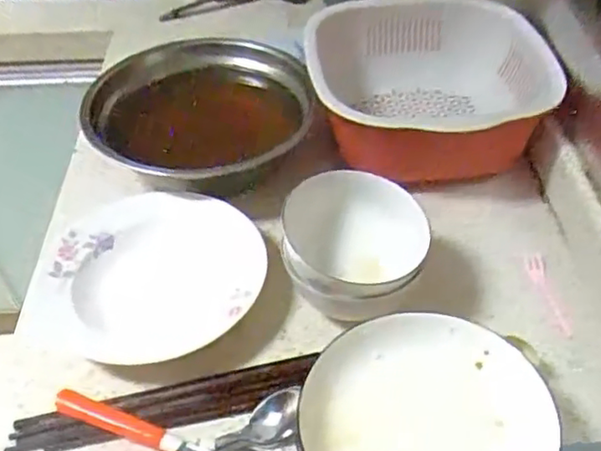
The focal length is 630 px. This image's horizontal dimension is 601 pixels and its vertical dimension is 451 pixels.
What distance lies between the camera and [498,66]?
76.8 centimetres

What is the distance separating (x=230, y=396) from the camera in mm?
504

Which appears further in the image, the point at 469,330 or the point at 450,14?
the point at 450,14

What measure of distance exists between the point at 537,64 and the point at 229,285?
460 mm

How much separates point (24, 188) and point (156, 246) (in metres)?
0.692

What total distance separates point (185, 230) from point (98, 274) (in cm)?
8.9

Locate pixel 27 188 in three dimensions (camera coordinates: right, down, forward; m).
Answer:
(-0.501, -0.066, 1.181)

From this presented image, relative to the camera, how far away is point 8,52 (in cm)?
98.1

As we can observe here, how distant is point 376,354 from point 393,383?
0.027 meters

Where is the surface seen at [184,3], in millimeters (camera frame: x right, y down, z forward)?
(-175, -336, 980)

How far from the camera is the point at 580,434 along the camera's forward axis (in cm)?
48.4

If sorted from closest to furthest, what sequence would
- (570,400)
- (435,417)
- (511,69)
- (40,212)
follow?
1. (435,417)
2. (570,400)
3. (511,69)
4. (40,212)

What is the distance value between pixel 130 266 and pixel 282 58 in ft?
1.037

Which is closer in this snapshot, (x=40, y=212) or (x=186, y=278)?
(x=186, y=278)

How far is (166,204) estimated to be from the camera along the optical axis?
62.5 cm

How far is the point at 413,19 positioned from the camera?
30.30 inches

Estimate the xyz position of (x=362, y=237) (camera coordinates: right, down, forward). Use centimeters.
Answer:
(5.6, 1.1, 56.1)

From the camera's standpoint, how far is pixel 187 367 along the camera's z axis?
1.684 feet

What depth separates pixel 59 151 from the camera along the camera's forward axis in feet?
3.673

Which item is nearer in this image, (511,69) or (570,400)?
(570,400)

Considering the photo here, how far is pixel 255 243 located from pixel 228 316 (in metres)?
0.078

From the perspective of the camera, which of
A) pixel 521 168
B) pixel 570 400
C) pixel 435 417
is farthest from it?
pixel 521 168

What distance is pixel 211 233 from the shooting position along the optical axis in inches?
23.58
